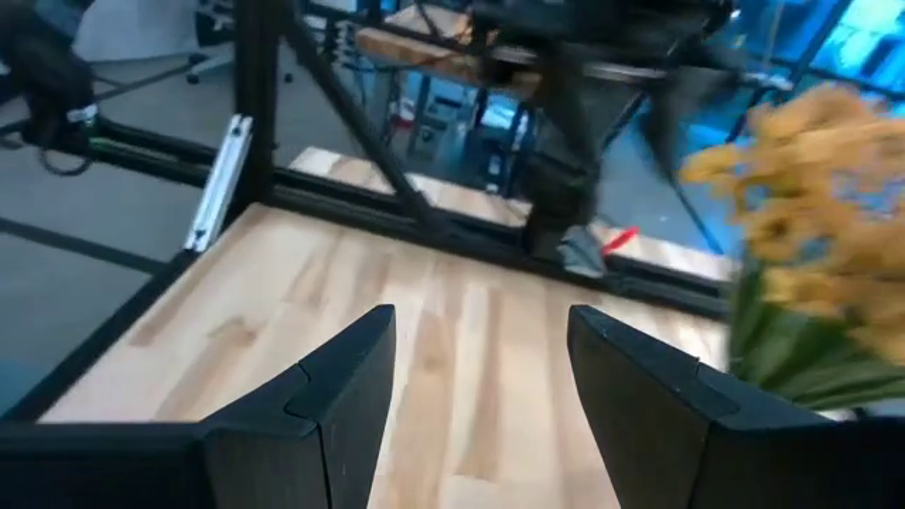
(1) How much distance separates the camera from the yellow flowers near (822, 198)? Round it. Say it as you would aloud.
Solution: twenty centimetres
(2) What planar nudge makes the fingers point straight at the yellow flowers near (822, 198)? Round it. Say it as you would aloud.
Solution: fifteen centimetres right; one centimetre up
